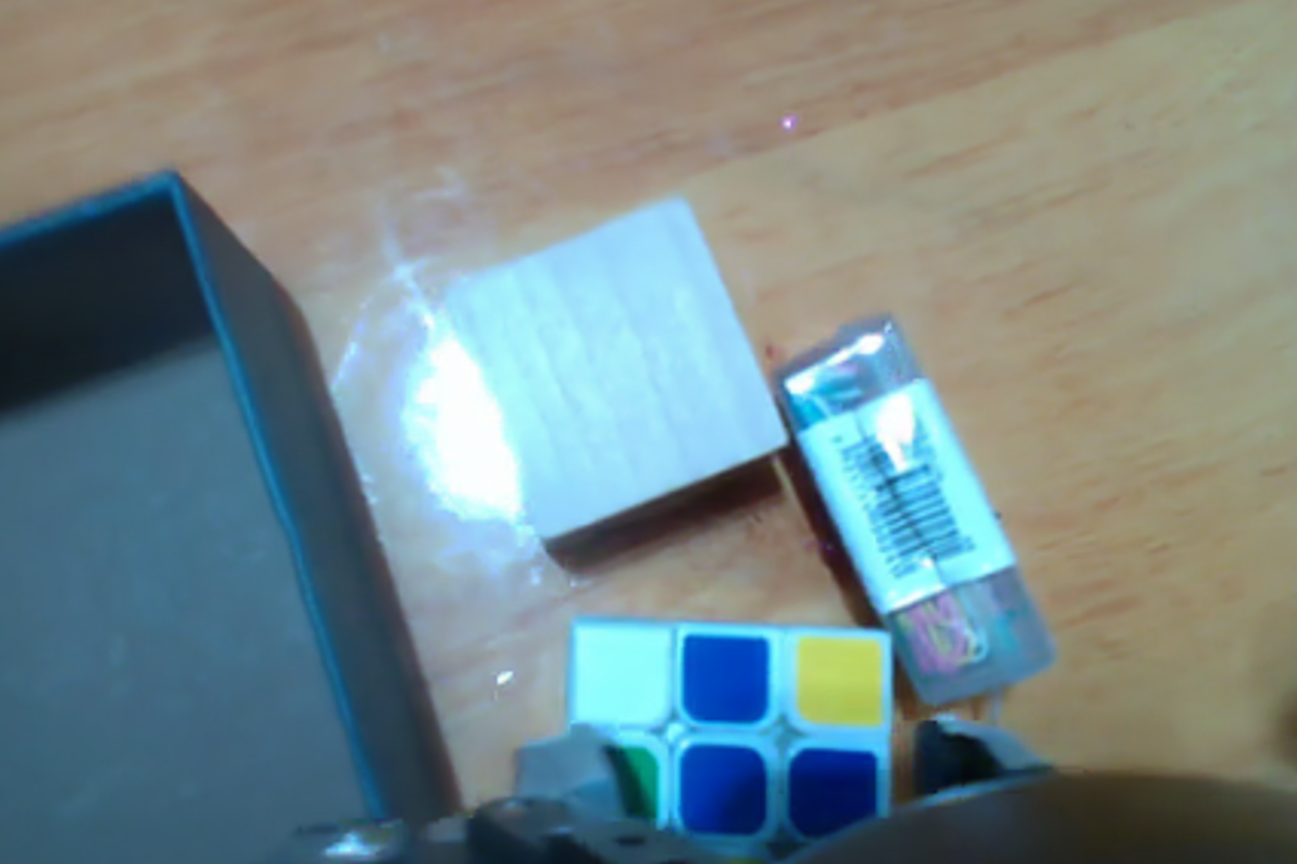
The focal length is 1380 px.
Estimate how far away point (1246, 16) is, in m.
0.299
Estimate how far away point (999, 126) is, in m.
0.300
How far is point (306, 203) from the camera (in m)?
0.305
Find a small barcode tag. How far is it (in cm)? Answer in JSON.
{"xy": [914, 517], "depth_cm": 24.1}
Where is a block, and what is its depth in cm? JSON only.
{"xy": [596, 328], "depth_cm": 24.9}
